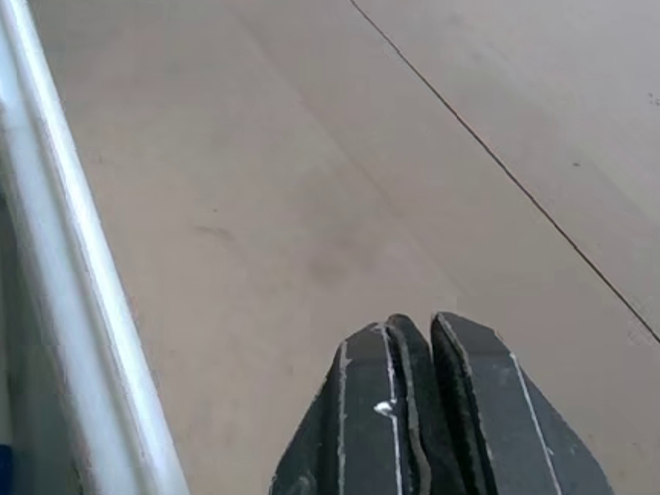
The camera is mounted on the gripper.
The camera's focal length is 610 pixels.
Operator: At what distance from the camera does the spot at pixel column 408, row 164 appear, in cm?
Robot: About 18.4 cm.
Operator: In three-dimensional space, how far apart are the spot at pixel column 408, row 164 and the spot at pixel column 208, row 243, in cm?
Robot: About 6.4 cm.
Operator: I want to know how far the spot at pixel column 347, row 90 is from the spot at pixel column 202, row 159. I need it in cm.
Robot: About 5.3 cm.
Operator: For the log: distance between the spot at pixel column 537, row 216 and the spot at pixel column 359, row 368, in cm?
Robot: About 11.3 cm.
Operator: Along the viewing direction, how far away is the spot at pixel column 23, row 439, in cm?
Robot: About 15.1 cm.
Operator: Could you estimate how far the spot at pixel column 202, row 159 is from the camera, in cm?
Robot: About 19.1 cm.
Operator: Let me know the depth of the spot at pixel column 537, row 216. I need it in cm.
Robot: About 16.9 cm.
